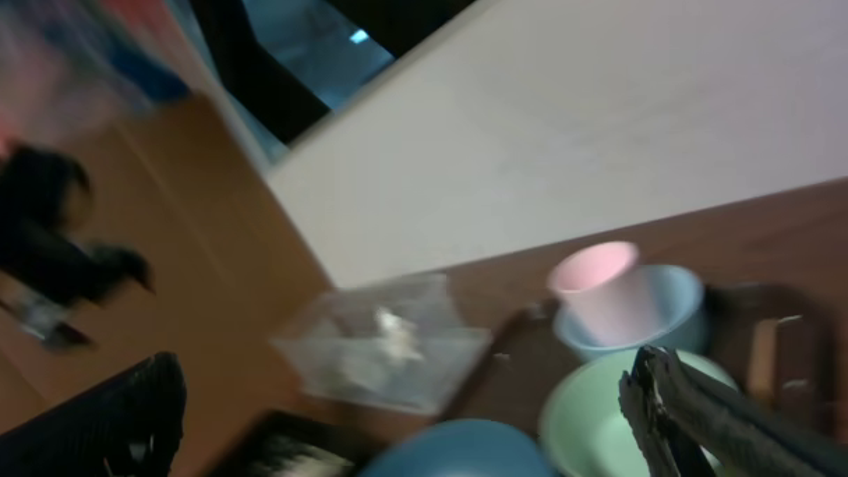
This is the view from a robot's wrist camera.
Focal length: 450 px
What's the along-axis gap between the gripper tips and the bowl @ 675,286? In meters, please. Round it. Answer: Approx. 0.27 meters
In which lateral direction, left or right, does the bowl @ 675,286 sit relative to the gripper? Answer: Right
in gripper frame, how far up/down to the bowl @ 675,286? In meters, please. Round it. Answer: Down by 0.14 meters
